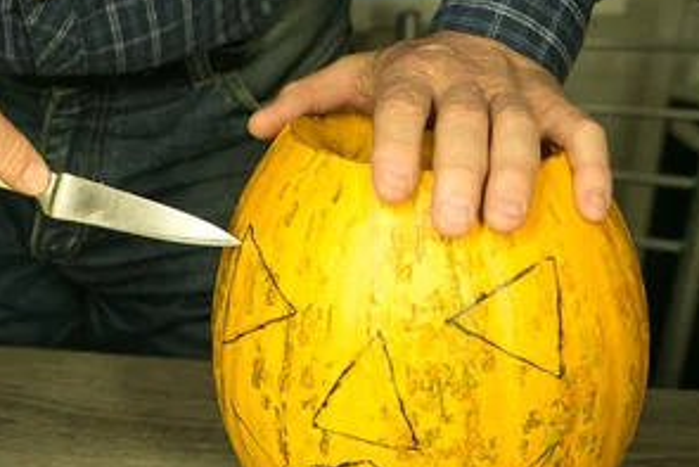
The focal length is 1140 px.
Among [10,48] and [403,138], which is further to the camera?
[10,48]

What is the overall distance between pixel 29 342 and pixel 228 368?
0.50 m

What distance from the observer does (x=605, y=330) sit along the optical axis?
2.15 ft

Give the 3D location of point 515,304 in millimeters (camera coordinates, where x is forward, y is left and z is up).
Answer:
(622, -88, -38)

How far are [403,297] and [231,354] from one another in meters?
0.13

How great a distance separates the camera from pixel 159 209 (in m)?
0.68

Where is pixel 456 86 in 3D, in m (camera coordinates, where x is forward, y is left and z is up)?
(0.68, -0.06, 0.08)

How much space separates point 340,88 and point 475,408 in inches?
10.4

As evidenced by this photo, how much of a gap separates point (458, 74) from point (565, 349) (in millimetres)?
180

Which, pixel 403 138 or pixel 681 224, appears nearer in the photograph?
pixel 403 138

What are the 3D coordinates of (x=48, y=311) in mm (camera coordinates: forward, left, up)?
(1108, 300, -78)

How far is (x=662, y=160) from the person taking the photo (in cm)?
202

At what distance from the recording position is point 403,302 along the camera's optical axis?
2.01ft

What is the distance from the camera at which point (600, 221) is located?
2.20ft

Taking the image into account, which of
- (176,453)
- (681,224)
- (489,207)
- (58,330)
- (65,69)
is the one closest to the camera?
(489,207)

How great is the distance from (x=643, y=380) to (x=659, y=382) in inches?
37.0

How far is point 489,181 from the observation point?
0.62m

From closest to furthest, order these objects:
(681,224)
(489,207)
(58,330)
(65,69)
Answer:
(489,207) → (65,69) → (58,330) → (681,224)

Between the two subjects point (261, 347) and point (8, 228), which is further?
point (8, 228)

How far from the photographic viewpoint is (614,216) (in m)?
0.71

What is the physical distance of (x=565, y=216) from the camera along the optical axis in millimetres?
654

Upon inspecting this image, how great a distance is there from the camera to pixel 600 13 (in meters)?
1.96

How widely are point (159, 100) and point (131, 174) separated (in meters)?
0.07
